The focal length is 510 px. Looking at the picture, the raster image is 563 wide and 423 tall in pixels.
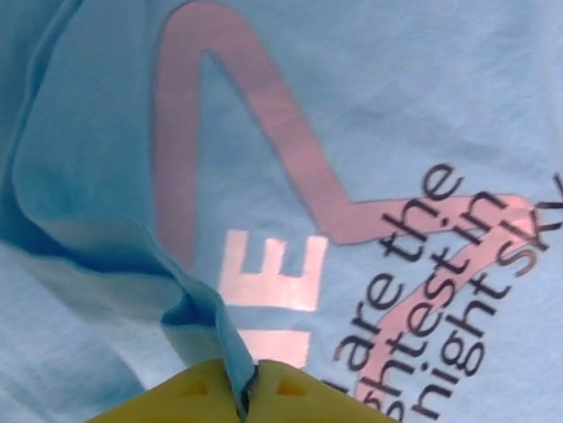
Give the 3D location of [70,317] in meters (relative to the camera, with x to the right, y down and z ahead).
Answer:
(-0.058, 0.029, 0.134)

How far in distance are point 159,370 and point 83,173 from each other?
59mm

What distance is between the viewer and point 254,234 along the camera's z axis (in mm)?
150

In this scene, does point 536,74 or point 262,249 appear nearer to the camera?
point 262,249

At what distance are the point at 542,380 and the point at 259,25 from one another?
174mm

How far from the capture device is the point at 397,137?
0.162 metres

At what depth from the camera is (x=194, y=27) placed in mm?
132

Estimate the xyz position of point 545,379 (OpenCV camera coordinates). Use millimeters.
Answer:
(103, 66, 207)

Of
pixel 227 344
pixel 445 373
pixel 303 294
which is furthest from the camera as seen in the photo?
pixel 445 373

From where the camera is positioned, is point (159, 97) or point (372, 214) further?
point (372, 214)

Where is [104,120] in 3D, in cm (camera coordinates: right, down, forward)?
(-4.6, -2.4, 12.7)

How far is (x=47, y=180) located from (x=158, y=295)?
0.040 metres

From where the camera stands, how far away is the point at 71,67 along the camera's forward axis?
0.122 m

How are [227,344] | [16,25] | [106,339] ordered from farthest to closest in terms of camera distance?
1. [106,339]
2. [16,25]
3. [227,344]

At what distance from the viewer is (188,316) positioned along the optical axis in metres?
0.111

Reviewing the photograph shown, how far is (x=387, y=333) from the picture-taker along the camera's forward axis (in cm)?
17.4

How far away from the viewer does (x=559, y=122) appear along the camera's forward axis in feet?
0.610

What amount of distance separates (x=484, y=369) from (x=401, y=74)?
0.114m

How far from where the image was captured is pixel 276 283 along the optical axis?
6.11 inches

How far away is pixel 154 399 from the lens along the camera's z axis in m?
0.074

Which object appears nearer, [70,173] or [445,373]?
[70,173]

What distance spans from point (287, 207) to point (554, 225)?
0.107 m

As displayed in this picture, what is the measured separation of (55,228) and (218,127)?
5.1cm
